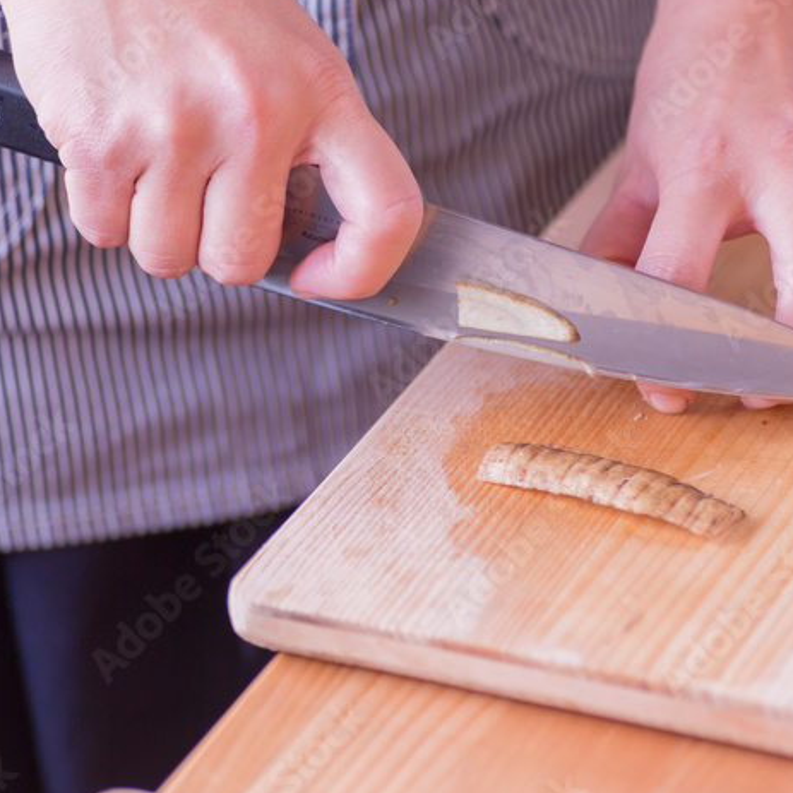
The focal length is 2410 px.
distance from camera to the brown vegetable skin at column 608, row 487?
621 millimeters.
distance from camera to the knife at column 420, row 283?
658 millimeters.
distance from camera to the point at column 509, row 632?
587 millimeters.
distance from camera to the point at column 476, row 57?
778 millimeters.
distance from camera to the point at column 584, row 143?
845 millimeters.
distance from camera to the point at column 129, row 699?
791 millimeters.
